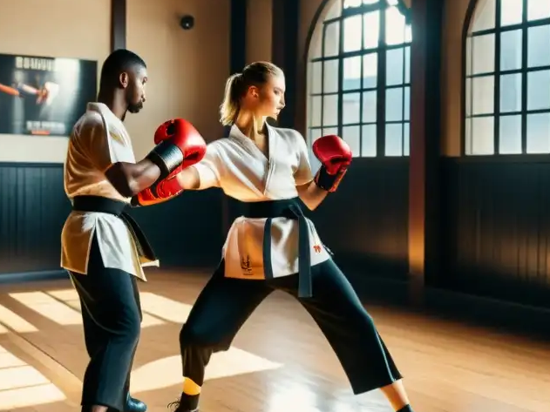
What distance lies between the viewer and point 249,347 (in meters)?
4.34

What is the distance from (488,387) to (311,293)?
1397mm

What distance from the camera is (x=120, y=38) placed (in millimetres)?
7245

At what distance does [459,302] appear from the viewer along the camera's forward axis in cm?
581

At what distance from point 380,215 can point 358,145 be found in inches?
26.6

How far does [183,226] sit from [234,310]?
521 centimetres

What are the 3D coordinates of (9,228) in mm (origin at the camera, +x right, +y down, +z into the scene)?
(-2326, 199, 6807)

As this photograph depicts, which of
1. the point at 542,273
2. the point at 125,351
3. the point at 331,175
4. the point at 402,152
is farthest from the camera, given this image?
the point at 402,152

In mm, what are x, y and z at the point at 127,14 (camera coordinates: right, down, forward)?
(-1387, -1805, 7351)

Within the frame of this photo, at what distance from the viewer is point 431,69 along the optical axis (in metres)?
6.02

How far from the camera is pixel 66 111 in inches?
275

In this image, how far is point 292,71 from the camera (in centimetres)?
745

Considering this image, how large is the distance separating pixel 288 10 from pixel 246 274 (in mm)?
5177

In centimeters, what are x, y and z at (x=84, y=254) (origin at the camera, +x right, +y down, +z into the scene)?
(-60, 15, 246)

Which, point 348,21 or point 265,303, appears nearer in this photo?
point 265,303

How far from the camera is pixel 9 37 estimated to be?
667 cm

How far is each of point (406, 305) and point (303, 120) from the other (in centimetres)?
230

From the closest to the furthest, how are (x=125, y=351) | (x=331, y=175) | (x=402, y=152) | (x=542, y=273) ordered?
(x=125, y=351), (x=331, y=175), (x=542, y=273), (x=402, y=152)

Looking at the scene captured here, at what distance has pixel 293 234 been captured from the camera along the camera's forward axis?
8.71ft

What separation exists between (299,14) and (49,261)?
129 inches

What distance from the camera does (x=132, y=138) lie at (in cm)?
755

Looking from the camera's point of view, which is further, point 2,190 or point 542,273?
point 2,190

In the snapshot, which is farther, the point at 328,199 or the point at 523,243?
the point at 328,199
